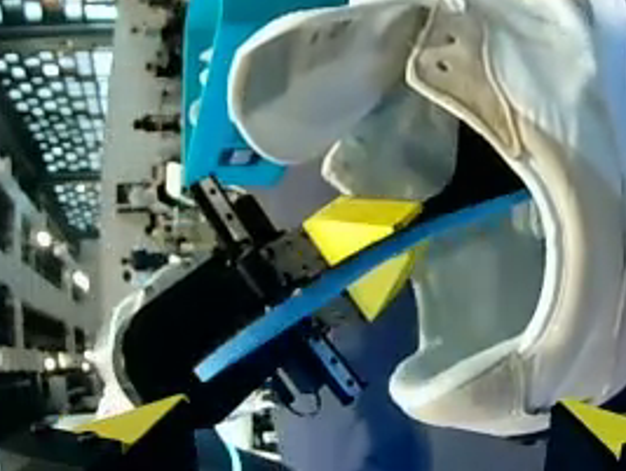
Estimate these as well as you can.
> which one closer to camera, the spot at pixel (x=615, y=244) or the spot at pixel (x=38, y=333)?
spot at pixel (x=615, y=244)
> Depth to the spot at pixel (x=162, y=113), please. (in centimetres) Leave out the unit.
734.6
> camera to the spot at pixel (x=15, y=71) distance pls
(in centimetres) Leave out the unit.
650.5
